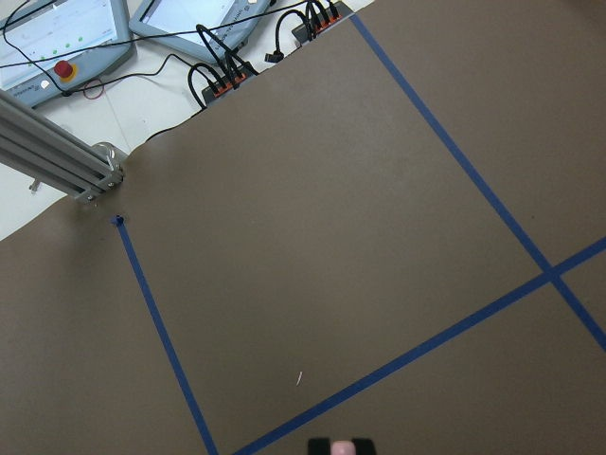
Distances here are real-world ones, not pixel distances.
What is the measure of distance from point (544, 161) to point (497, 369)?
8.58 inches

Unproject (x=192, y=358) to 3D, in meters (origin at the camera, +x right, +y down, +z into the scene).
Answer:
(-0.119, 0.142, 0.469)

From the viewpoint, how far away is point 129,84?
2.084ft

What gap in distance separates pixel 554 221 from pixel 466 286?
0.361 feet

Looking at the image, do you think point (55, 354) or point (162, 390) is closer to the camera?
point (162, 390)

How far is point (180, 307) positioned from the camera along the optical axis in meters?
0.488

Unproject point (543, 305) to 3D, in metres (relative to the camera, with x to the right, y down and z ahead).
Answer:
(0.228, 0.076, 0.416)

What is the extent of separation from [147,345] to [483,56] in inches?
19.75

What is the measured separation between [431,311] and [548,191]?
172 millimetres

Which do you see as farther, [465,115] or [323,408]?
[465,115]

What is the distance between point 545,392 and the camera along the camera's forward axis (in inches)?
15.57

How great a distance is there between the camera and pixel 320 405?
0.430 metres

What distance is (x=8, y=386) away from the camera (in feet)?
1.646

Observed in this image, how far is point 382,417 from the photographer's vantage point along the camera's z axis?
0.416 m

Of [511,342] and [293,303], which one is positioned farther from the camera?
[293,303]

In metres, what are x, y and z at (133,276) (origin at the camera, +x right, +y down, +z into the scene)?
(-0.199, 0.059, 0.510)

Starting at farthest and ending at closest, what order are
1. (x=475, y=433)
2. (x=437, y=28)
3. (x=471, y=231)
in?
(x=437, y=28) > (x=471, y=231) > (x=475, y=433)

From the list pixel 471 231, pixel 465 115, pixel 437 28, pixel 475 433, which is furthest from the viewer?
pixel 437 28

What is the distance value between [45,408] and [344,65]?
524mm

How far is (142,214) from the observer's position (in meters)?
0.532

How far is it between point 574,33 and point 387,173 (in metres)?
0.265

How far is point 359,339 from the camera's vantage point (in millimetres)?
441

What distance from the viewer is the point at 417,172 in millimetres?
479
